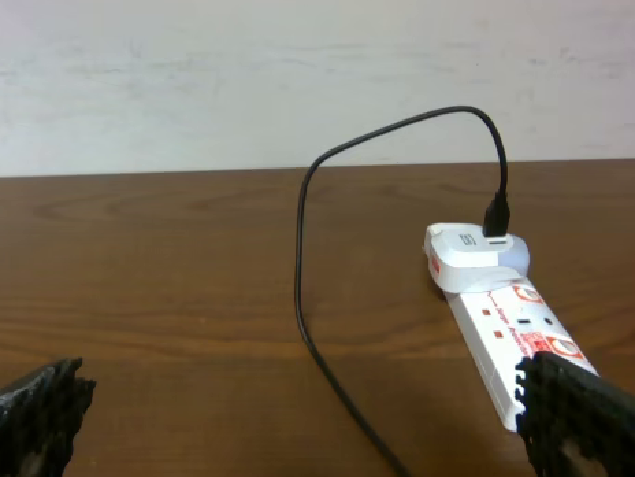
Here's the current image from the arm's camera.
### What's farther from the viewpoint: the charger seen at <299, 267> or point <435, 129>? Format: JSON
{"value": "point <435, 129>"}

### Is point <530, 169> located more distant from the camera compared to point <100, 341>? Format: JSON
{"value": true}

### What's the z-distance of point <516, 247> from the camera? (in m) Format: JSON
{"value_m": 0.34}

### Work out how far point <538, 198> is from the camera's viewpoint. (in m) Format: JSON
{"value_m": 0.53}

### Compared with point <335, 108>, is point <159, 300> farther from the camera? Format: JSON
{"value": false}

